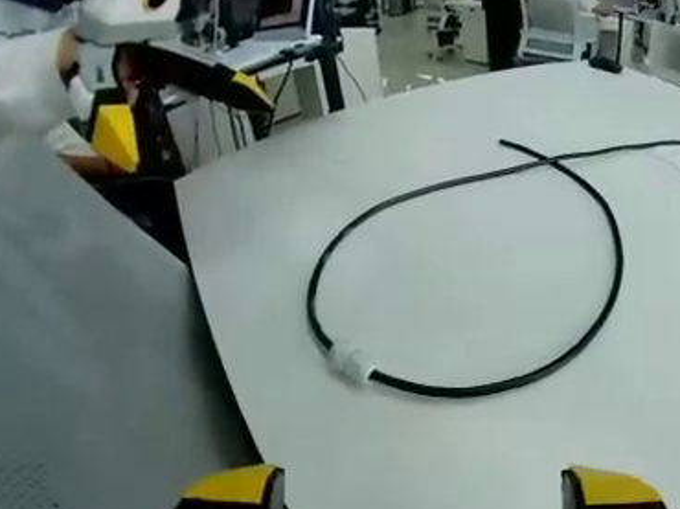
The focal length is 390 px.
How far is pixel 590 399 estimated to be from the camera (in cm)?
18.2

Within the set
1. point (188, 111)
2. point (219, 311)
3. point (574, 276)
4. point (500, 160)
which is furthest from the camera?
point (188, 111)

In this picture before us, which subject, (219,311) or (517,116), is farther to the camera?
(517,116)

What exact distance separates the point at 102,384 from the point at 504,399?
254 mm

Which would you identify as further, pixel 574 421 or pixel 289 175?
pixel 289 175

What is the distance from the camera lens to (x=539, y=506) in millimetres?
146

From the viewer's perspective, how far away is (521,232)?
0.315 m

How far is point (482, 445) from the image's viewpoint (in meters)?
0.182

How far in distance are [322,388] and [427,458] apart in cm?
8.3

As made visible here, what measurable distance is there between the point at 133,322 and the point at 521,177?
1.326ft

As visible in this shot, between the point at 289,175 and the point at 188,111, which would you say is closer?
the point at 289,175

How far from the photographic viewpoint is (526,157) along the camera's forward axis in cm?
42.3

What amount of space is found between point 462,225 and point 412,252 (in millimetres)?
58

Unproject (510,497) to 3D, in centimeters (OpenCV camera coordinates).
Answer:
(8.2, 12.4, 15.5)

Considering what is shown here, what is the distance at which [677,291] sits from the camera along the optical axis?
220mm

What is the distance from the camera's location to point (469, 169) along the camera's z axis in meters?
0.418

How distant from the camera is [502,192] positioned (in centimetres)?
37.1

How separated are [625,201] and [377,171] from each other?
0.284 meters

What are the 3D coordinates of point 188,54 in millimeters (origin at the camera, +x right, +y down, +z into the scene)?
(-137, -169, 280)

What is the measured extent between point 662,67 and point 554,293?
2507 mm

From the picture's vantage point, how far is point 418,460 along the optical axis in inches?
7.33

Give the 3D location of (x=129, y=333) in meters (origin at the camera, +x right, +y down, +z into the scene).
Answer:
(-0.165, 0.053, 0.262)

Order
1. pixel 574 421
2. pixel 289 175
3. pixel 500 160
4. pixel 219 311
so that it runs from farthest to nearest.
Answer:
1. pixel 289 175
2. pixel 500 160
3. pixel 219 311
4. pixel 574 421
